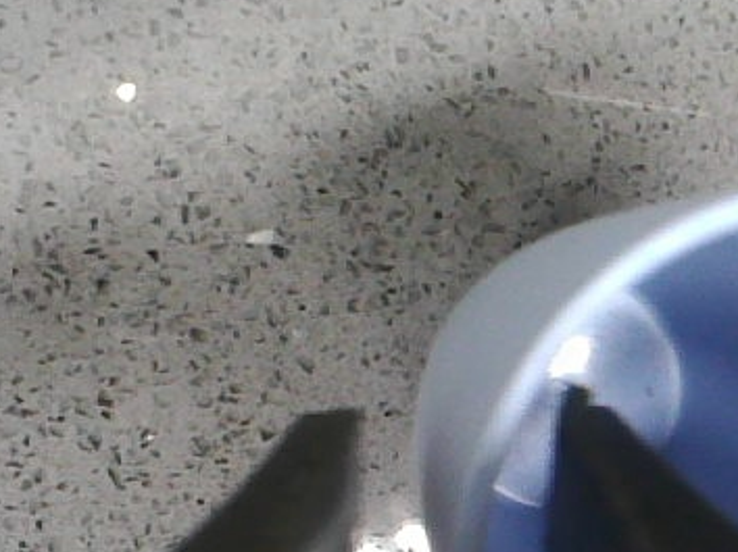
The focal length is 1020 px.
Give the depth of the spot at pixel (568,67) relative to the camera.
approximately 20 centimetres
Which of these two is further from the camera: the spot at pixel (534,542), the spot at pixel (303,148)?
the spot at pixel (303,148)
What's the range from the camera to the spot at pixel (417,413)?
approximately 19 centimetres
